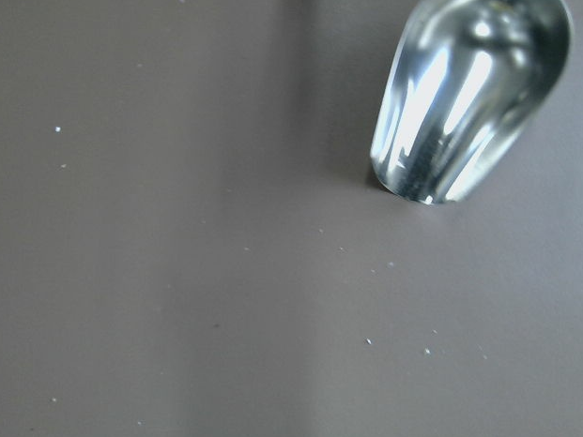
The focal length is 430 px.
- Pixel (250, 113) from pixel (274, 298), distance, in mm? A rough figure will do. Leave out the unit.
= 133
- how far is it pixel (12, 49) to pixel (110, 323)
In mm, please. A rough figure will do. Leave out the unit.
= 219
- What depth would a depth sensor at the camera report for pixel (12, 49), in mm? A rough figure will do. Leave out the unit.
= 325
- Could you work out the distance between pixel (46, 403) and pixel (7, 159), in mm? A rough figure will do. Leave out the unit.
= 182
- Depth of pixel (274, 298) from the viewer, in mm? A rough figure will do. Leave out the unit.
= 304
- How far into the scene is pixel (250, 113), counting from the camera, in mm? A rough figure will do. Leave out the unit.
= 309
